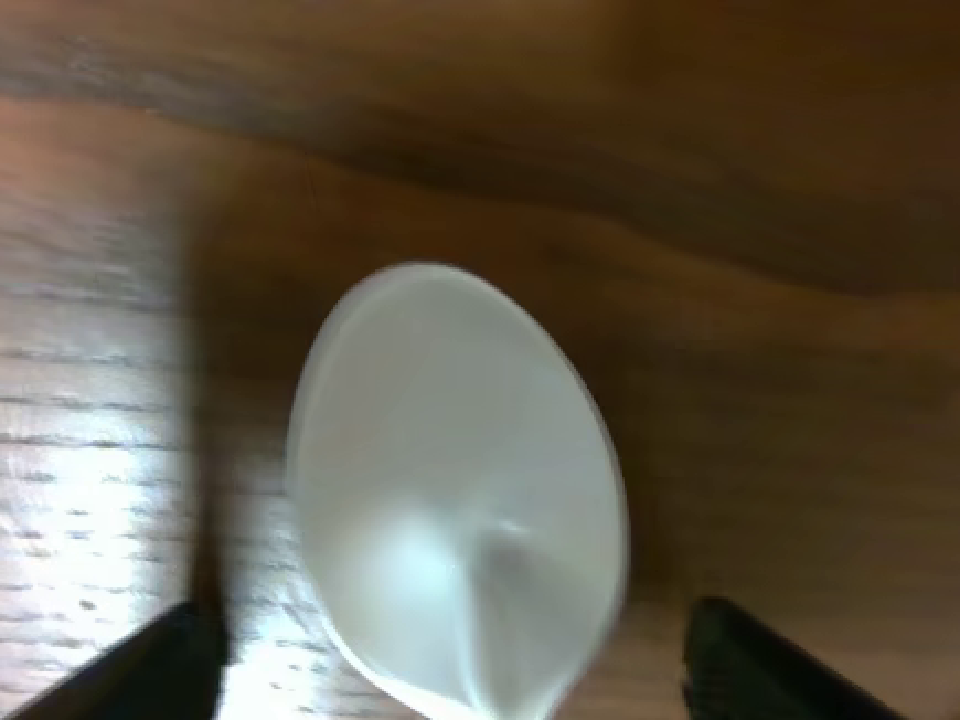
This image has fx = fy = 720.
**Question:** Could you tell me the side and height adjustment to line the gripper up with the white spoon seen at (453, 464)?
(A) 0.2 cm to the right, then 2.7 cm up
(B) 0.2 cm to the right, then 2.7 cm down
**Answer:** A

